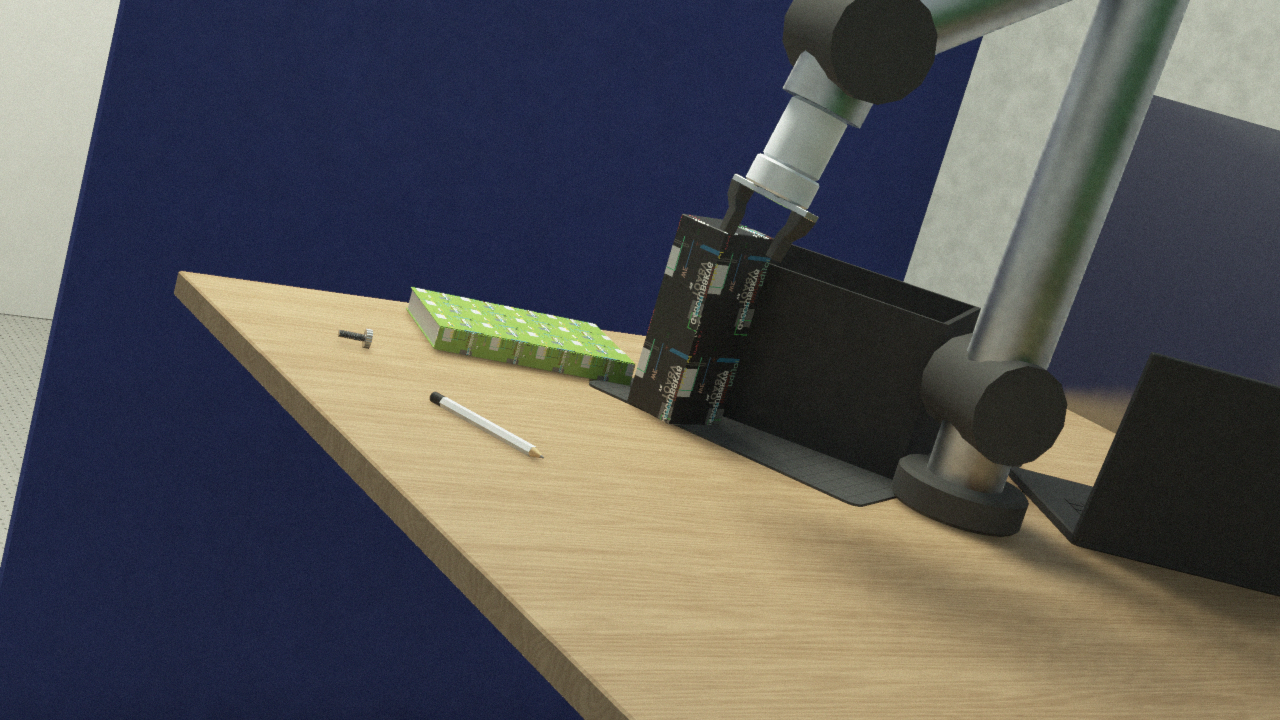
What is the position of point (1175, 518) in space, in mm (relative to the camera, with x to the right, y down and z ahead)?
(535, 158, 1717)

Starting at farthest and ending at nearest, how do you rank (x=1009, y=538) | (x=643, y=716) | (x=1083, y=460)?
1. (x=1083, y=460)
2. (x=1009, y=538)
3. (x=643, y=716)

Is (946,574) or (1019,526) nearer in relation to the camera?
(946,574)

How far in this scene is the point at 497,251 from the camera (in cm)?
236.3

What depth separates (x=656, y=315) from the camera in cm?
174.0

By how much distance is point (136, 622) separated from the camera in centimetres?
227.1

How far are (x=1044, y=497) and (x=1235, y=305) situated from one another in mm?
562

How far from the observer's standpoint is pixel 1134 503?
1709mm

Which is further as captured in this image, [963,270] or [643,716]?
[963,270]

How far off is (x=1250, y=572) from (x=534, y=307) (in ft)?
3.499

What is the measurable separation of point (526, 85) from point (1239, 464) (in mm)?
1067

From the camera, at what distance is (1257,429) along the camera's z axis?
1684 mm

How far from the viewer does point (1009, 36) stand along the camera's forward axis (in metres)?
5.778

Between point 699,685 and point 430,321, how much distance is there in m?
0.760

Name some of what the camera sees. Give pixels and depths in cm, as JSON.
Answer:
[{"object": "box", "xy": [700, 322], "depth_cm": 170.1}, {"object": "bolt", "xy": [358, 336], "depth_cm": 168.1}]

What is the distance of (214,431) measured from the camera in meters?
2.236

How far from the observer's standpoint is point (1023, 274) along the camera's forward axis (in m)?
1.630

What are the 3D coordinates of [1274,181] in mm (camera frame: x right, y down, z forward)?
(812, -228, 2198)
